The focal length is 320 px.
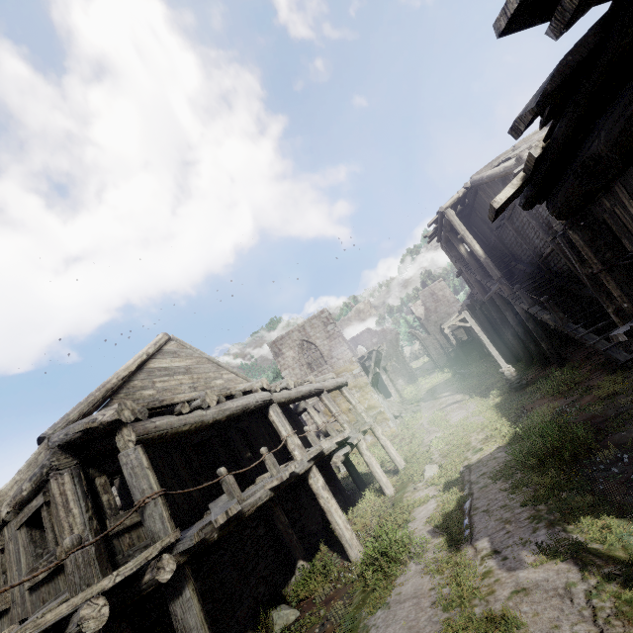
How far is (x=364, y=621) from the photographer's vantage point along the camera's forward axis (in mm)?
5426

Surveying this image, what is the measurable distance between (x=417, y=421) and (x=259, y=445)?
1393 centimetres

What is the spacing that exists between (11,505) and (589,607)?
413 inches

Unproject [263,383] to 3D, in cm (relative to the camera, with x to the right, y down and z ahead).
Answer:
(-168, 212, 1003)

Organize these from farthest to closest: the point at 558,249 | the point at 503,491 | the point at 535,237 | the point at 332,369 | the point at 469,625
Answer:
the point at 332,369
the point at 535,237
the point at 558,249
the point at 503,491
the point at 469,625

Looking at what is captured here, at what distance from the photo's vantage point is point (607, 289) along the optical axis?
886 cm

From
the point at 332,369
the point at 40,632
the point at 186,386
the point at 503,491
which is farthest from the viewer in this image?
the point at 332,369

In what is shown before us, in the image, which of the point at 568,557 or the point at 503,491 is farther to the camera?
the point at 503,491

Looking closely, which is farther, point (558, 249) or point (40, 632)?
point (558, 249)

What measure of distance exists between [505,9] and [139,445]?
7.54m

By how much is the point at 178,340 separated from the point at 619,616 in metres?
12.3

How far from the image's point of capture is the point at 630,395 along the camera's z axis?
8562 mm

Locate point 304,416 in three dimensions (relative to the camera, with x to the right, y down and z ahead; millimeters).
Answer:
(-1003, 8143, 25672)

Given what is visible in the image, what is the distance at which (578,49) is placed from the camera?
2.72 m

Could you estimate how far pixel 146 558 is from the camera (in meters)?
4.54

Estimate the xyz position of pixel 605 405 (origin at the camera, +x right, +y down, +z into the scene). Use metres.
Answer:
(8.08, 2.47, 8.84)

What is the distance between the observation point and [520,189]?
4758 mm

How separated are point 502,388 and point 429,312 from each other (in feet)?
103

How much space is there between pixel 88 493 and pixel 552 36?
31.0 feet

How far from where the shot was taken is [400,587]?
18.6ft

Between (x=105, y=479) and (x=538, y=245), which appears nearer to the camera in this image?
(x=105, y=479)

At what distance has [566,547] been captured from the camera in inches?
171

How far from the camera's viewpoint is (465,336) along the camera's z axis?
1790 inches
